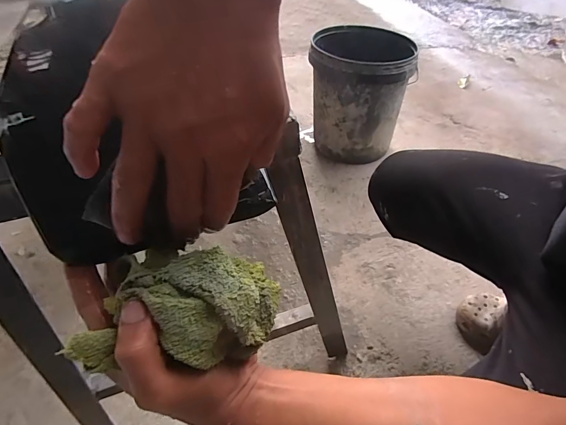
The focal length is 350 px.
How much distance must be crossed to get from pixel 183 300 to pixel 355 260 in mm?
641

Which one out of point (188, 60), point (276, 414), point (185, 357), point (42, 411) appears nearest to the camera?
point (188, 60)

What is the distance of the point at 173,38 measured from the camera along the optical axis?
6.90 inches

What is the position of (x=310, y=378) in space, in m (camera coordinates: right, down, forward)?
(0.022, 0.122, 0.252)

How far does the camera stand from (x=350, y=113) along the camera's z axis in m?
0.947

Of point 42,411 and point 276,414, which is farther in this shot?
point 42,411

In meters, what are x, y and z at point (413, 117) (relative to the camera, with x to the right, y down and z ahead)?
(0.506, -0.365, 1.287)

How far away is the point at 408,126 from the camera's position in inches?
48.28

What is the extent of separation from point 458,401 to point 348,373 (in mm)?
439

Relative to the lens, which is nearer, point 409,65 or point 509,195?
point 509,195

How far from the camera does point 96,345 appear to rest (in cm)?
20.8

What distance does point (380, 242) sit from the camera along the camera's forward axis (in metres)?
0.841

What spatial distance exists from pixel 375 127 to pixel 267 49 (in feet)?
2.855

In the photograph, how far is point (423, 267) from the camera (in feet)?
2.565

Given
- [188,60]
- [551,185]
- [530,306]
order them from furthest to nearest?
[551,185] → [530,306] → [188,60]

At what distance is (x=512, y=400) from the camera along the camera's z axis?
0.209m

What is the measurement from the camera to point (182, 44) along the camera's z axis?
175 millimetres

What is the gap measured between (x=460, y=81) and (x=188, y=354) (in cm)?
170.5

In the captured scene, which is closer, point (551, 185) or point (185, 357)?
point (185, 357)

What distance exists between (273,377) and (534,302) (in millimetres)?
286

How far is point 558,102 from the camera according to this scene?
4.600ft

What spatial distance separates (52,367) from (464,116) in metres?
1.422

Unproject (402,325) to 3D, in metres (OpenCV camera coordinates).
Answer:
(0.247, 0.231, 0.675)
